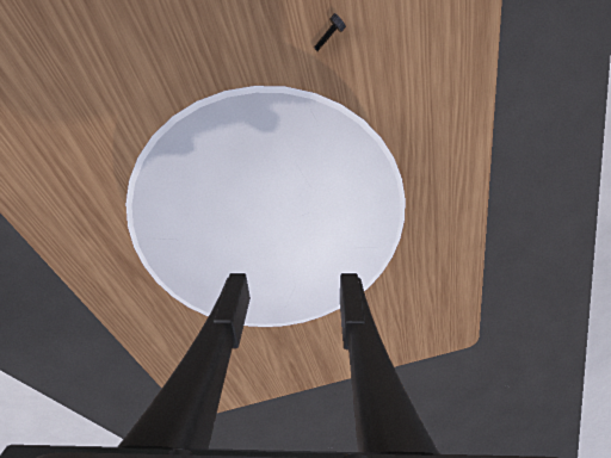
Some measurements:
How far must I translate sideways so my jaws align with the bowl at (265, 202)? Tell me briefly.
Something like 27 millimeters to the left.
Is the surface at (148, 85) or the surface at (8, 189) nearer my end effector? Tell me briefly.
The surface at (148, 85).
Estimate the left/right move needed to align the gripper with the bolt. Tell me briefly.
Close to 18 millimeters to the right.
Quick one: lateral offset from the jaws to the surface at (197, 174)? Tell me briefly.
69 millimeters to the left.
